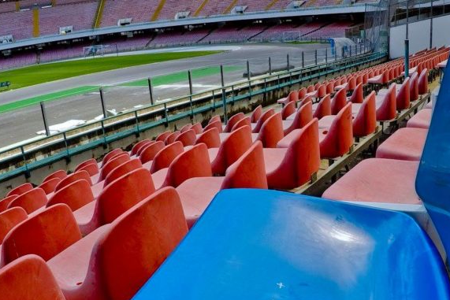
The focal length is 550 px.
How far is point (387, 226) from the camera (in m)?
1.43
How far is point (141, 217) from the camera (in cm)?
155.8
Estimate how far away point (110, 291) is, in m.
1.56
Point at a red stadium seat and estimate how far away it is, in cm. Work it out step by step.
Pixel: (120, 256)
Endpoints: (66, 298), (180, 205)
Size in pixels = sqrt((180 - 66)^2 + (298 - 205)^2) = 147 px
Physical size: about 42.0 cm
Distance from the camera = focal length * physical size / size in pixels = 550 * 42.0 / 147 = 157.1 cm
